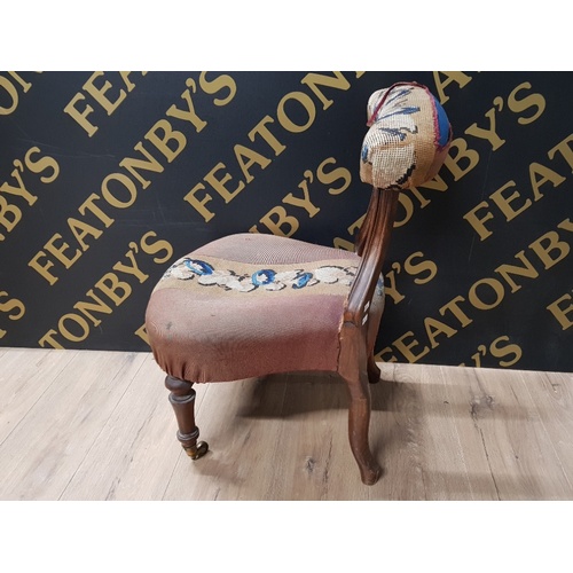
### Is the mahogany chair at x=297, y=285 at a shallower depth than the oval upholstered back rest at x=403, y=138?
no

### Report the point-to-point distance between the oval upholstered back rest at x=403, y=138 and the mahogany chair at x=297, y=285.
about 1.4 feet

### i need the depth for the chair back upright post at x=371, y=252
about 4.9 feet

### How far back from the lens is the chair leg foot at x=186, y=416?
about 5.4 feet

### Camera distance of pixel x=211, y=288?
about 5.3 feet

